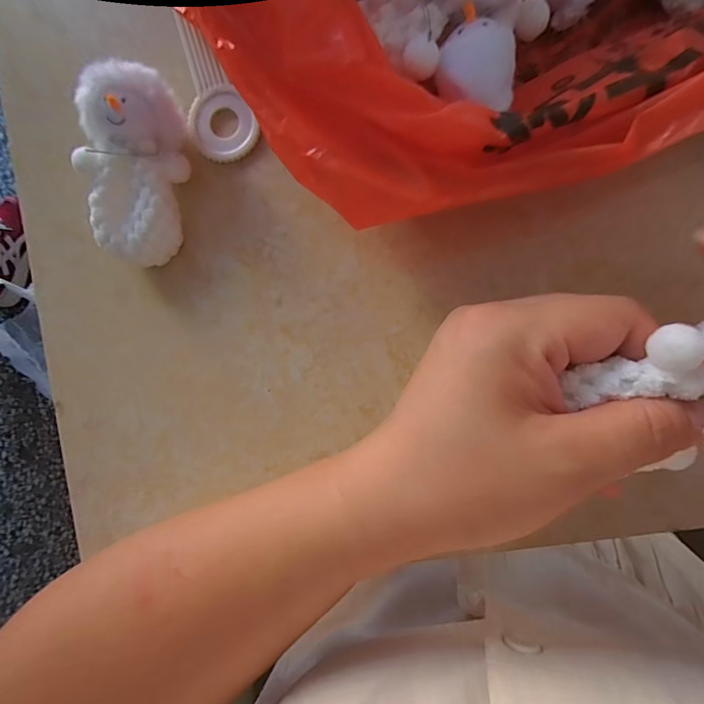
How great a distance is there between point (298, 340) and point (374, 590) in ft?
0.551

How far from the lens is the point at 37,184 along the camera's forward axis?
0.708ft

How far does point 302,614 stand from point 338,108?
0.581 ft

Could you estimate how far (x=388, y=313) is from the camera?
19.4 centimetres

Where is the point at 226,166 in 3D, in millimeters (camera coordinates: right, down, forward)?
(-63, -93, 203)

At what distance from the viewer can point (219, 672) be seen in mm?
146

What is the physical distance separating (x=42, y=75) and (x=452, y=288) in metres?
0.248

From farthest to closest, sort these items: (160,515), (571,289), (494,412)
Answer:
(160,515)
(571,289)
(494,412)

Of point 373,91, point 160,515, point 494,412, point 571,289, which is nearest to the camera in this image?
point 494,412

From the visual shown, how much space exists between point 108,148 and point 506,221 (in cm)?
18.4

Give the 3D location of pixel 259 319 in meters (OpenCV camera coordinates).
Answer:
(-0.046, -0.016, 0.203)

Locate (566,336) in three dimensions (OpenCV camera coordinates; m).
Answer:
(0.060, -0.004, 0.113)

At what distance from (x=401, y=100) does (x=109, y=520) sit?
0.240m

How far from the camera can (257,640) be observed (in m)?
0.143

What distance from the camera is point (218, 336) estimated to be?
0.672 feet

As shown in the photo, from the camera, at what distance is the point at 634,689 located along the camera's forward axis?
0.415ft

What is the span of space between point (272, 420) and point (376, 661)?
0.107m

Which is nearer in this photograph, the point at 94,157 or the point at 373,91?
the point at 373,91

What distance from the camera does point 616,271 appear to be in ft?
0.591

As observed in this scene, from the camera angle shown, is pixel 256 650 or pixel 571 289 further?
pixel 571 289

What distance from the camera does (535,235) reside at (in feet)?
0.603

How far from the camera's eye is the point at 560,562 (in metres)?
0.240

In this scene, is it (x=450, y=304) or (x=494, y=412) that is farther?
(x=450, y=304)
